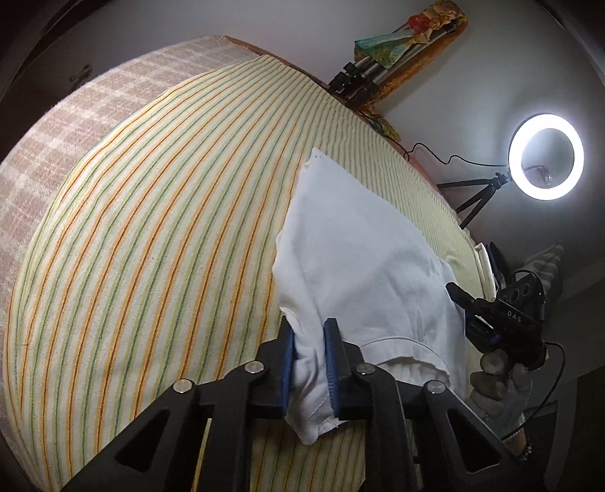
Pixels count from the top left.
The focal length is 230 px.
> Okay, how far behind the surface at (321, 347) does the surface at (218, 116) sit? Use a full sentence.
Behind the surface at (321, 347), at a greater camera distance, sits the surface at (218, 116), by 5.7 centimetres.
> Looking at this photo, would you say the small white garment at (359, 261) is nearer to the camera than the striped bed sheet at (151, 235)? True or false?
False.
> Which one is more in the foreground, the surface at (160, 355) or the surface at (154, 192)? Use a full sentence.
Comparing the surface at (160, 355) and the surface at (154, 192), the smaller distance from the camera belongs to the surface at (160, 355).
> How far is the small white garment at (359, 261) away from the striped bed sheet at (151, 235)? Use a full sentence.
The actual distance between the small white garment at (359, 261) and the striped bed sheet at (151, 235) is close to 14.1 centimetres.
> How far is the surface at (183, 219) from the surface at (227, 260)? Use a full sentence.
The distance of the surface at (183, 219) from the surface at (227, 260) is about 3.5 centimetres.
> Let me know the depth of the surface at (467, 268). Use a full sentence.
The surface at (467, 268) lies at roughly 40.9 centimetres from the camera.
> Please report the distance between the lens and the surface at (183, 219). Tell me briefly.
The depth of the surface at (183, 219) is 11.6 centimetres.
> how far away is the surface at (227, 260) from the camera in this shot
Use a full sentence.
The distance between the lens and the surface at (227, 260) is 12.3 centimetres.
